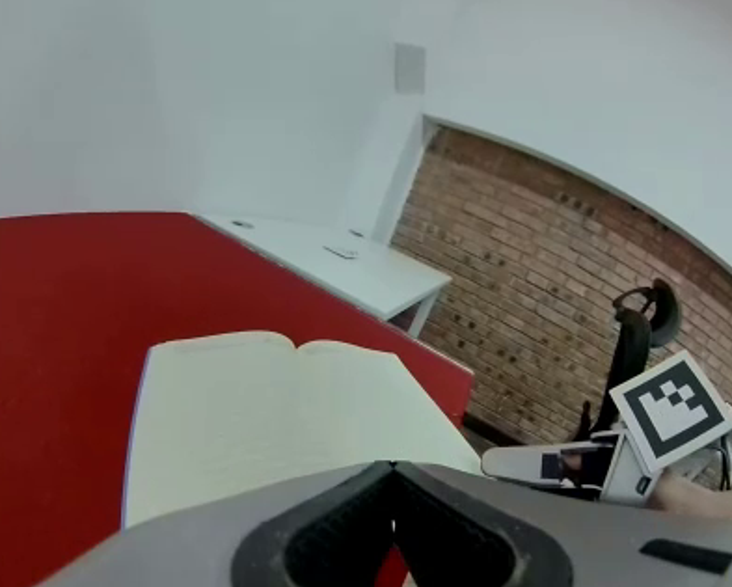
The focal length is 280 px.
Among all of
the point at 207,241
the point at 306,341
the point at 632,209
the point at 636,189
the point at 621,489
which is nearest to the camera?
the point at 621,489

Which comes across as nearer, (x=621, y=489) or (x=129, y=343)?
(x=621, y=489)

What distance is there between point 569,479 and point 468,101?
148.7 cm

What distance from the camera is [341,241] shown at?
3.453ft

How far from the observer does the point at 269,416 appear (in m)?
0.206

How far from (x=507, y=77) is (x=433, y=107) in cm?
37.8

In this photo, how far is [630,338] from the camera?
19.13 inches

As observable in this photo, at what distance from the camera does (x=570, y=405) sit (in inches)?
47.59

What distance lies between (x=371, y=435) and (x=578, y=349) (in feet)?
4.715

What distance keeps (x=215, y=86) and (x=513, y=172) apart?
1.268m

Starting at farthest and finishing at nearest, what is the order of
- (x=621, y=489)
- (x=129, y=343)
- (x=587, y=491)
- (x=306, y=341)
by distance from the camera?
(x=306, y=341), (x=129, y=343), (x=587, y=491), (x=621, y=489)

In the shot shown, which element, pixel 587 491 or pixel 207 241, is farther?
pixel 207 241

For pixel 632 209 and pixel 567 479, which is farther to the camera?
pixel 632 209

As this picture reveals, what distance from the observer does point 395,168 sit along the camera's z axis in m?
1.293

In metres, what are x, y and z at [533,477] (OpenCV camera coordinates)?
(0.131, 0.143, 0.170)

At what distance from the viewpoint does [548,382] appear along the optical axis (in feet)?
4.127

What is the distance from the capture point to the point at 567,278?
1178mm

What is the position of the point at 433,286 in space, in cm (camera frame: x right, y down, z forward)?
(22.0, -2.7, 91.2)

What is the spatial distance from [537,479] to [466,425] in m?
1.532

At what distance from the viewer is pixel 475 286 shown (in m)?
1.385

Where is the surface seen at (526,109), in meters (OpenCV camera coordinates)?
(0.694, -0.852, 1.052)

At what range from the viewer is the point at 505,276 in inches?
51.67

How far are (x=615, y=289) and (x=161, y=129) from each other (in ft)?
5.843
